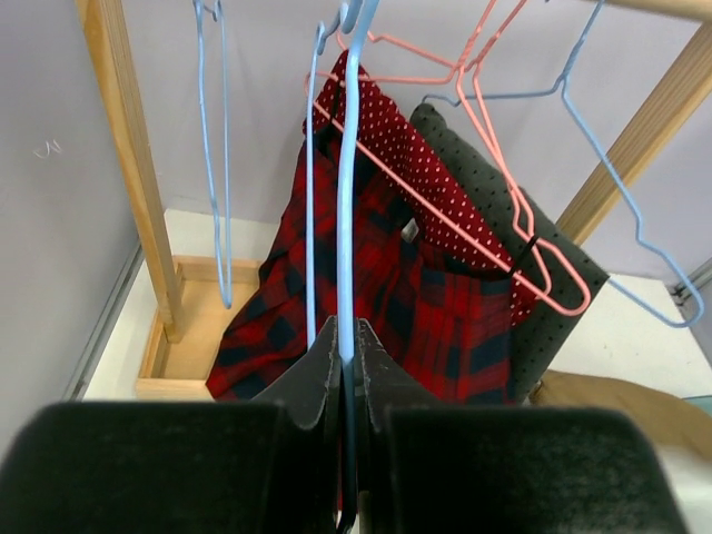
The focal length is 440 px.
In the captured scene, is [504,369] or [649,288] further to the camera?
[649,288]

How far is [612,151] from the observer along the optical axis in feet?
1.633

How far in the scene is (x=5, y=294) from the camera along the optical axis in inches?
18.60

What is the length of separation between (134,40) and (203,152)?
193mm

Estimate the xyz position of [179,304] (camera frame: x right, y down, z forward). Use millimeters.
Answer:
(-264, 49, 642)

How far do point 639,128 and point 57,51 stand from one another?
66.6cm

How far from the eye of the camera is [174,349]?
661 millimetres

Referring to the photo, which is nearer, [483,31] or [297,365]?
[297,365]

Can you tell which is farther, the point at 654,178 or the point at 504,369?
the point at 654,178

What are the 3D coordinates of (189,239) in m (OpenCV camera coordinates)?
(-0.314, -0.059, 0.809)

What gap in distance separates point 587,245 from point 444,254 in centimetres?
59.5

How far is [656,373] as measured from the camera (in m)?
0.824

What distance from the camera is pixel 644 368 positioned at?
0.826m

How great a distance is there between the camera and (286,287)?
0.633 metres

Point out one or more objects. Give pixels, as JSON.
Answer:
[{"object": "blue hanger", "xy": [348, 200]}]

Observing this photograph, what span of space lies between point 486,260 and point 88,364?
0.584 meters

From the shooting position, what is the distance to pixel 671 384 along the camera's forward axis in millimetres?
815

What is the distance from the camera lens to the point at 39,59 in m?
0.475
